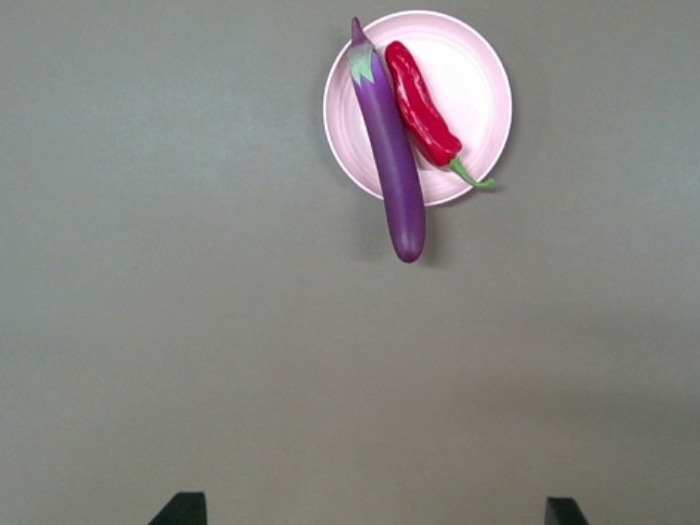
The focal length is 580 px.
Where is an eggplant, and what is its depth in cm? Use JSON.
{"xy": [399, 180], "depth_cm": 57.6}
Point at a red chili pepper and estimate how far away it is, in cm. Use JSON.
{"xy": [439, 144], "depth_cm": 59.6}
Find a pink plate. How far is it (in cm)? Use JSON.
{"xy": [461, 68], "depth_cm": 60.9}
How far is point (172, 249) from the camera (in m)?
0.661
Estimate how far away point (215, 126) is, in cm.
63.5
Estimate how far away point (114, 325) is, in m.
0.678
